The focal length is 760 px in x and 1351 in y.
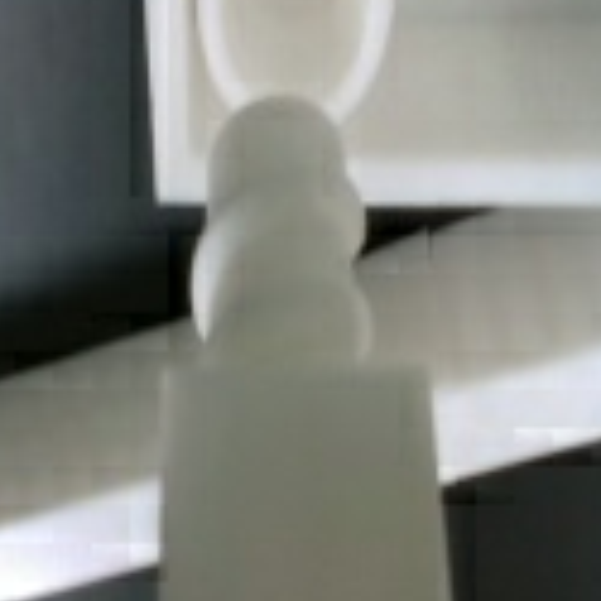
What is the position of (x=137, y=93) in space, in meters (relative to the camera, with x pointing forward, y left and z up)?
(0.173, 0.037, 0.026)

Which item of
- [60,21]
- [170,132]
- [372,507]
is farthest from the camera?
[60,21]

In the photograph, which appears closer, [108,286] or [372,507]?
[372,507]

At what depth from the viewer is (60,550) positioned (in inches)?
7.62

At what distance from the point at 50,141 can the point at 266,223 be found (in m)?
0.105

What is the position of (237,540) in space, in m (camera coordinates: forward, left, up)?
(0.076, 0.006, -0.014)

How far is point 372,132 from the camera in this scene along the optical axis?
149mm

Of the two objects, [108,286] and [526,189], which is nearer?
[526,189]

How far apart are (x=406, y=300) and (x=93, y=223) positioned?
7.9 centimetres

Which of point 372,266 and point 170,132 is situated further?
point 372,266

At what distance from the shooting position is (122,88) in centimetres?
17.2

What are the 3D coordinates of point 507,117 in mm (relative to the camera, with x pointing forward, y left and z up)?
(153, -40, 20)

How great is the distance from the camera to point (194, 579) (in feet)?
0.245

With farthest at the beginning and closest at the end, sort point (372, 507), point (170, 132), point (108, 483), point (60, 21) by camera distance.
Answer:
point (108, 483) > point (60, 21) > point (170, 132) > point (372, 507)

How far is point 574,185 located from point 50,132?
4.48 inches

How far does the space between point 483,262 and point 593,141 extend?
0.041 m

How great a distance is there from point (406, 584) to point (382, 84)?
88mm

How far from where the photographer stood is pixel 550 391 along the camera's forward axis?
0.178 metres

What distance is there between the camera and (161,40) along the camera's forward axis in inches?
5.12

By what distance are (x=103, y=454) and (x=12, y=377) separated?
0.119ft

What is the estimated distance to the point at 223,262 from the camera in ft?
0.297

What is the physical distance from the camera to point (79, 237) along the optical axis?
19.0 cm

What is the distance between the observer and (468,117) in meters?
0.152
